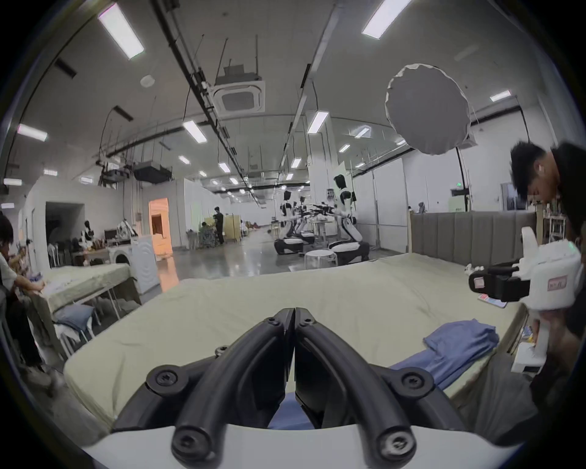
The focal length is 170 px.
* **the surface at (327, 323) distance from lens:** 0.55m.
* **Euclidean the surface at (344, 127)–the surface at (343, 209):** 6.45m.
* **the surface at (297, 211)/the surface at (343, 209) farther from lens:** The surface at (297, 211).
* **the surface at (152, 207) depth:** 6.03m.
